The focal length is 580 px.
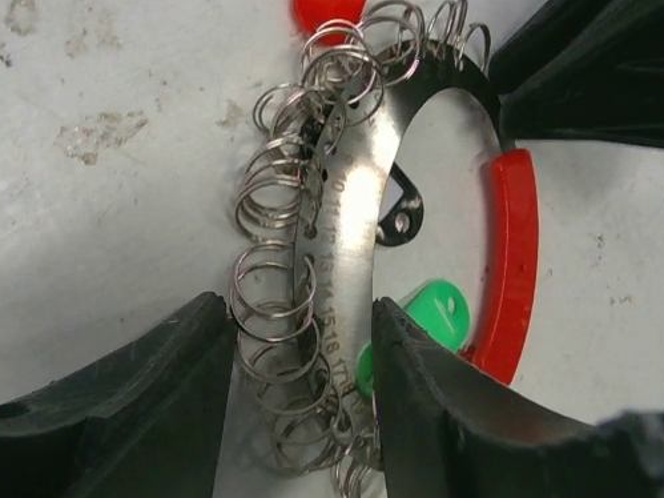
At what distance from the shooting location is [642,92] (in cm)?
16.7

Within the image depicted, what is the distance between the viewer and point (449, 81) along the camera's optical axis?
0.190m

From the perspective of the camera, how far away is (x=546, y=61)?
19.2cm

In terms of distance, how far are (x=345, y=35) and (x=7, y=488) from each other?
15.5cm

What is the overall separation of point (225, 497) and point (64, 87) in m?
0.112

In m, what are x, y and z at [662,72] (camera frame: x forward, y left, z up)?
(0.161, -0.092, 0.049)

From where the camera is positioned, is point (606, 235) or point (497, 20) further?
point (606, 235)

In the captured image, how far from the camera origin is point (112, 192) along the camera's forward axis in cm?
14.1

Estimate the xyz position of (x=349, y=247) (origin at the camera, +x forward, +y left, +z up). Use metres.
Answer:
(0.166, -0.005, 0.001)

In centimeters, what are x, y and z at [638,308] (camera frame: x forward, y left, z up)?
(24.8, -13.0, -2.5)

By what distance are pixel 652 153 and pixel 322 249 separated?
0.180m

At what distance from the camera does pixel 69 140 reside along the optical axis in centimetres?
13.6

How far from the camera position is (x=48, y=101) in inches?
5.27

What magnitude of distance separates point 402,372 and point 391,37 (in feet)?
0.416

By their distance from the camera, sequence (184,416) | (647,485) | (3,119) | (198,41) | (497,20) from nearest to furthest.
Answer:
(647,485), (184,416), (3,119), (198,41), (497,20)

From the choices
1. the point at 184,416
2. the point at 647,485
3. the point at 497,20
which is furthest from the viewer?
the point at 497,20

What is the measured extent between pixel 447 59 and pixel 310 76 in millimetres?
51

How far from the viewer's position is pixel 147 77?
14.6 cm

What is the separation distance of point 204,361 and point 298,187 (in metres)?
0.069

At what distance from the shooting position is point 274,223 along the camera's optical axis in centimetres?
16.1

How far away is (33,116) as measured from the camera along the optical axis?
13.2cm

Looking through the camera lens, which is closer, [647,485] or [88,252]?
[647,485]

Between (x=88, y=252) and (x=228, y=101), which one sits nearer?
(x=88, y=252)
